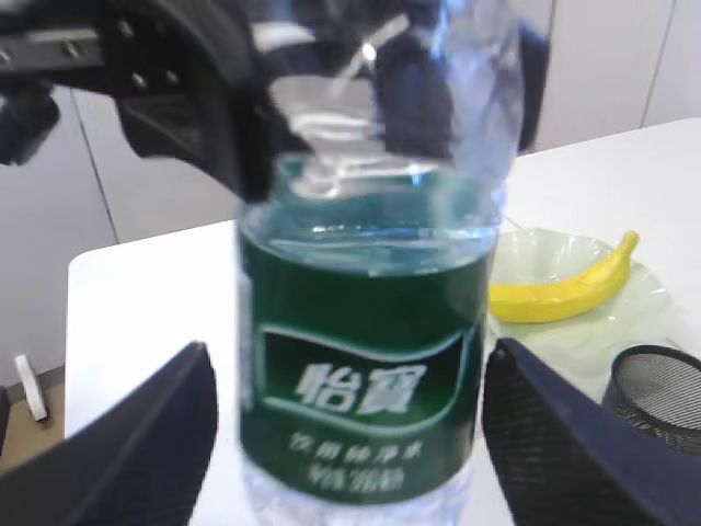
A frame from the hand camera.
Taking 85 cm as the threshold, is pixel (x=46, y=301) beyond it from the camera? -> yes
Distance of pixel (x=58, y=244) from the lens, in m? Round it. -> 1.43 m
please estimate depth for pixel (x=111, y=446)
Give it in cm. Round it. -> 8 cm
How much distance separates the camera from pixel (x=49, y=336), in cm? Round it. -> 155 cm
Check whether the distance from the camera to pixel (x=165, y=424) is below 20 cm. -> yes
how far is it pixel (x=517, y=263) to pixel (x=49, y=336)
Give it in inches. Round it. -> 55 in
